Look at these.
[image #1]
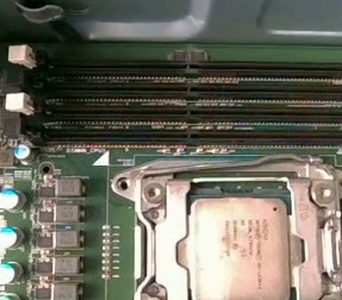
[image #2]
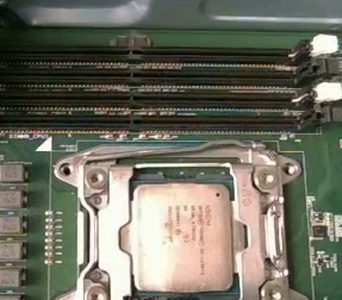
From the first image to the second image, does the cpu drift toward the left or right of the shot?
left
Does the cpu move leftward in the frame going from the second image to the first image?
no
